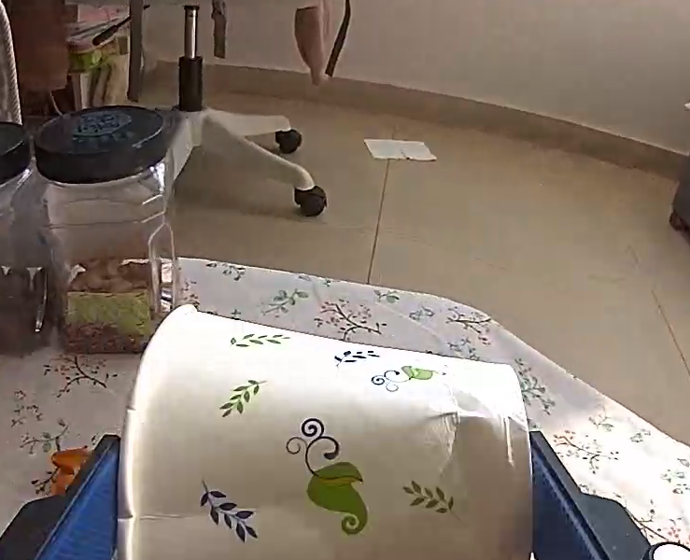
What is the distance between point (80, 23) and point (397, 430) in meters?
1.596

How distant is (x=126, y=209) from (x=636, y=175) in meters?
1.697

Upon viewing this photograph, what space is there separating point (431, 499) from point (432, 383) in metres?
0.024

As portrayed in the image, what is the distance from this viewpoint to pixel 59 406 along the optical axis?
35.9 centimetres

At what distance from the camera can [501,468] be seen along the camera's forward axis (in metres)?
0.099

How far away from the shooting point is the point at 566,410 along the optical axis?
1.449 ft

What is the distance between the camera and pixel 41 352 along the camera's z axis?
0.398 metres

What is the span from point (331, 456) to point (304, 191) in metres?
1.059

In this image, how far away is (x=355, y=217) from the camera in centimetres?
118.6

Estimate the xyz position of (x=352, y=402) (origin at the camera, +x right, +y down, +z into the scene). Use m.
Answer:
(0.001, 0.023, 0.107)

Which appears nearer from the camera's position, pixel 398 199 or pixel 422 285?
pixel 422 285

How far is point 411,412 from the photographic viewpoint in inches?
4.13

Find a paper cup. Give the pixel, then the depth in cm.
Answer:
[324, 500], 9.6 cm

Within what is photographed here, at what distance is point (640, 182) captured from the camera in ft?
5.263

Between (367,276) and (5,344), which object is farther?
(367,276)

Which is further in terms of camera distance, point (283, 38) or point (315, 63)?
point (283, 38)

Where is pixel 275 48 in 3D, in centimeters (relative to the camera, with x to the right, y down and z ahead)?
(-21.4, -73.7, 171.6)

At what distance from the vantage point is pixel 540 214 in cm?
131.3
